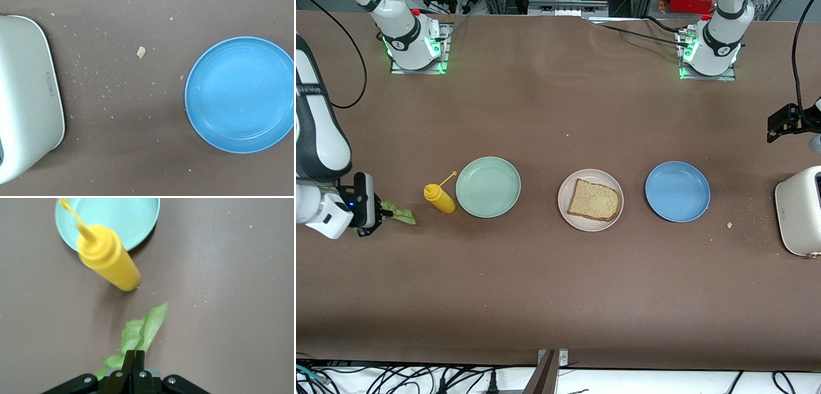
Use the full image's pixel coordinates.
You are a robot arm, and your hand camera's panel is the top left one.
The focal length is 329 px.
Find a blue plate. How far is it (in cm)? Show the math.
Location: (244, 94)
Endpoints: (244, 36), (244, 153)
Apparent size = 153 − 36 = 117 px
Physical size ≈ 20.0 cm
Depth = focal length × physical size ÷ apparent size = 329 × 20.0 ÷ 117 = 56.2 cm
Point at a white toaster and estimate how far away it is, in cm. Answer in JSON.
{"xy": [16, 89], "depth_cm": 41.7}
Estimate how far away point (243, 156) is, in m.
0.589
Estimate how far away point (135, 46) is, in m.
0.554
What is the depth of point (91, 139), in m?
0.577
